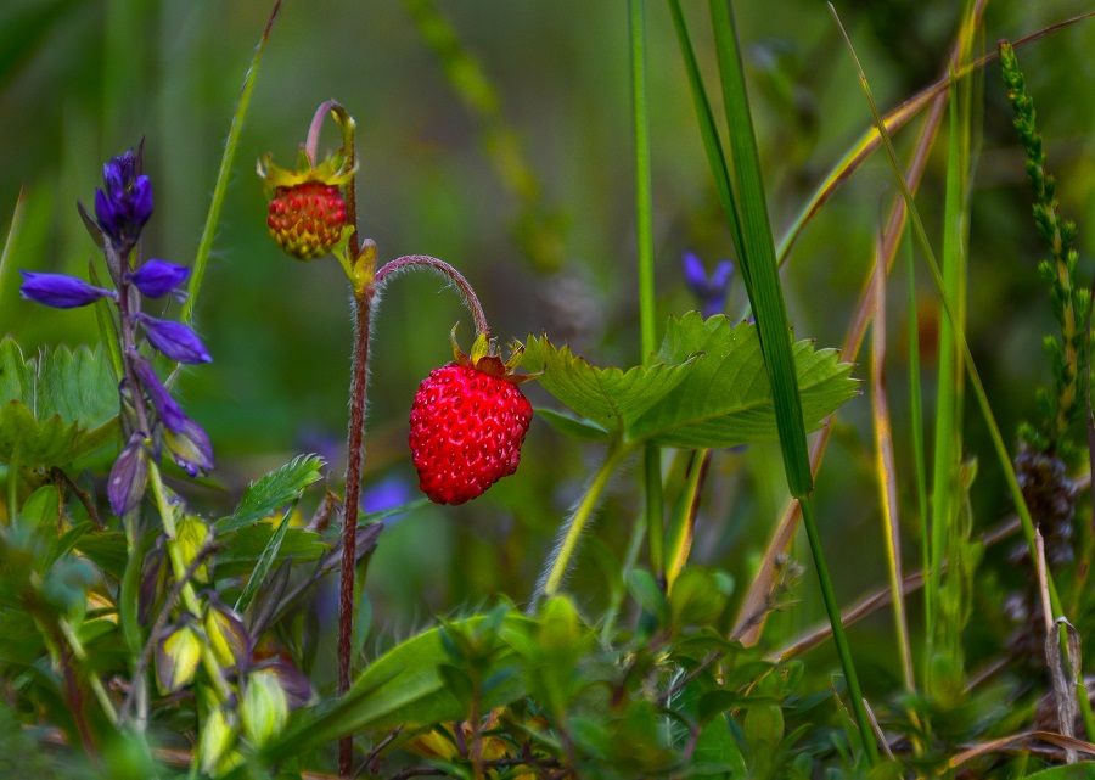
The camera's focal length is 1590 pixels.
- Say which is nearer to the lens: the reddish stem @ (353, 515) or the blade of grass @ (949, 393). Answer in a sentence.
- Looking at the reddish stem @ (353, 515) and the blade of grass @ (949, 393), what sits nearer the lens is the reddish stem.
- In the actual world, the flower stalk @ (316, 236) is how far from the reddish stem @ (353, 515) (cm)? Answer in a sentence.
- The segment joining the flower stalk @ (316, 236) and the reddish stem @ (353, 515) has a length of 2.5 cm.
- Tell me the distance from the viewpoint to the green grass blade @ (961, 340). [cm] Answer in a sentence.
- The distance between the lens and the green grass blade @ (961, 340) is 15.7 cm.
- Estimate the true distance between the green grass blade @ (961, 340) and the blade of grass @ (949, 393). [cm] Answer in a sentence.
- Between the green grass blade @ (961, 340) and the blade of grass @ (949, 393), the distance is 1.0 cm.
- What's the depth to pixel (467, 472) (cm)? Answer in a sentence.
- Pixel (467, 472) has a depth from the camera of 15.5 cm.
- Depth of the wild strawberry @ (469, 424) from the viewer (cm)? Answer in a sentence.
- Relative to the camera, the wild strawberry @ (469, 424) sits at a depth of 15.4 cm.
